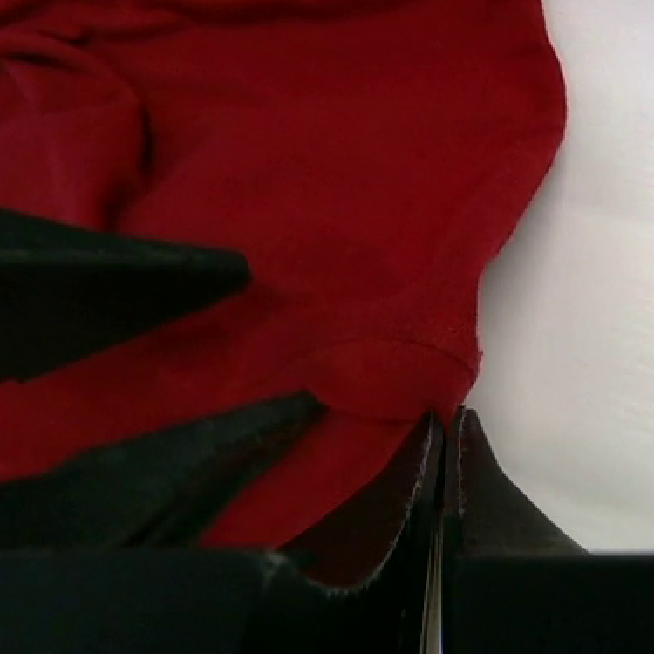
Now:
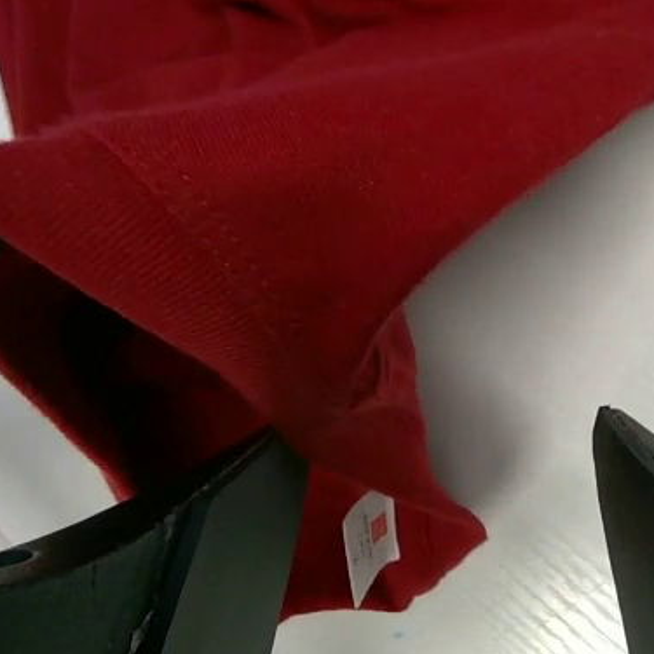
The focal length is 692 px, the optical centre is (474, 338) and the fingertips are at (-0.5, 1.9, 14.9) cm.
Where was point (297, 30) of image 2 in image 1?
[92, 74]
